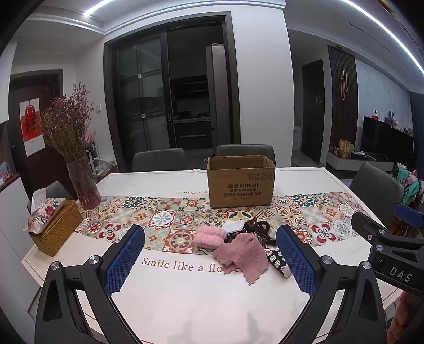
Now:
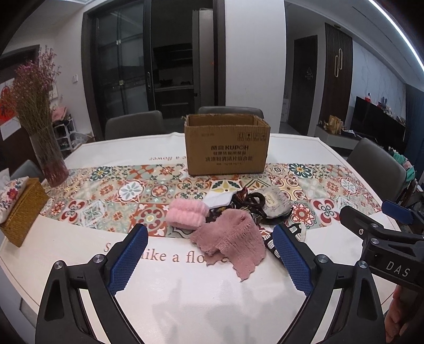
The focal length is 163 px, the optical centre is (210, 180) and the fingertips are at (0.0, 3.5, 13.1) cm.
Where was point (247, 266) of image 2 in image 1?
[253, 274]
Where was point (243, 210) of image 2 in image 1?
[252, 234]
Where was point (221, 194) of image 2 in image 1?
[236, 222]
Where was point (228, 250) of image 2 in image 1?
[240, 262]
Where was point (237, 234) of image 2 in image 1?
[247, 250]
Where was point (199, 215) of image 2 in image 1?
[220, 238]
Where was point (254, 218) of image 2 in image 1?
[259, 239]
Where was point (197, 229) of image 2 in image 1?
[217, 247]
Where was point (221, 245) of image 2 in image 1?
[235, 258]
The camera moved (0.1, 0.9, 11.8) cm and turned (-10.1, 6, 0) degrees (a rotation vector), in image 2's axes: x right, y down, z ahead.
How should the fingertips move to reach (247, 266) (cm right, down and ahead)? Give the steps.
In image 1: (253, 274)
Lens distortion: too large to triangulate
Estimated depth: about 25.3 cm
Right of the camera: about 6.5 cm
Down from the camera: about 15.2 cm
From the fingertips = (right, down, depth) - fingertips = (6.5, 15.2, 25.3) - (0.0, 3.5, 13.1) = (6.5, 11.7, 12.2) cm
Between the fingers? no
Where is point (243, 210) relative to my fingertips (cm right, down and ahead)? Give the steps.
In image 1: (252, 234)
Lens distortion: too large to triangulate
Estimated depth: about 31.8 cm
Right of the camera: about 6.8 cm
Down from the camera: about 6.0 cm
From the fingertips = (right, down, depth) - fingertips = (6.8, 6.0, 31.8) - (0.0, 3.5, 13.1) = (6.8, 2.5, 18.7) cm
Between the fingers? no
